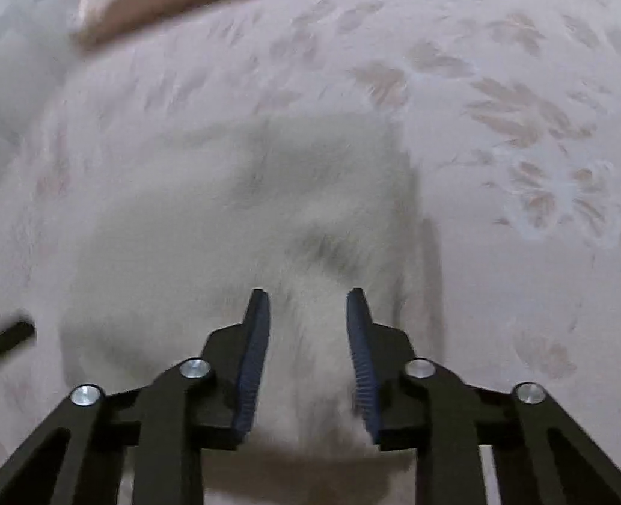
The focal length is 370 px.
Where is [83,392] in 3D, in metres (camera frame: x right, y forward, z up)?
(-0.052, 0.070, -0.034)

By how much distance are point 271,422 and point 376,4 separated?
0.540 m

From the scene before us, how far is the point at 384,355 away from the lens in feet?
0.307

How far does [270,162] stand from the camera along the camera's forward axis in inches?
9.63

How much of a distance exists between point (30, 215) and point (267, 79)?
0.387 m

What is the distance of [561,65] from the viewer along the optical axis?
0.301m

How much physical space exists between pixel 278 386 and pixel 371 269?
0.078m

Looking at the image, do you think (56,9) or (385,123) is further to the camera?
(56,9)

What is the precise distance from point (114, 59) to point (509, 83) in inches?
29.27

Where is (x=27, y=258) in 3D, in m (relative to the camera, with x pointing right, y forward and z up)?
(-0.361, 0.374, -0.021)

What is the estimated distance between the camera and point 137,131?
43.8 cm

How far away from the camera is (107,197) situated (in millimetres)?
384

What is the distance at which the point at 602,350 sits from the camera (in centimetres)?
17.7

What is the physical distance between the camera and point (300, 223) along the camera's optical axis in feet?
0.717

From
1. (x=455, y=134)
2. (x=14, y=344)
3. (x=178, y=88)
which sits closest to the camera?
(x=14, y=344)

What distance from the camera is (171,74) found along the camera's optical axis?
49.9 cm

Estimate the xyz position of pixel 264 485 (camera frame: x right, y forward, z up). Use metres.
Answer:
(-0.028, 0.200, -0.149)

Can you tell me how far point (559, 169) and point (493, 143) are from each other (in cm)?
6.2

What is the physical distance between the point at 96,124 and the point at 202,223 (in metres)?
0.412

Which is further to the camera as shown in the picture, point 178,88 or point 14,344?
point 178,88

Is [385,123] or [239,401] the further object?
[385,123]

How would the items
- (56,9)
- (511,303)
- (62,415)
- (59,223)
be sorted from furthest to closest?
(56,9) → (59,223) → (511,303) → (62,415)

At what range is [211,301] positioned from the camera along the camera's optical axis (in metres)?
0.207
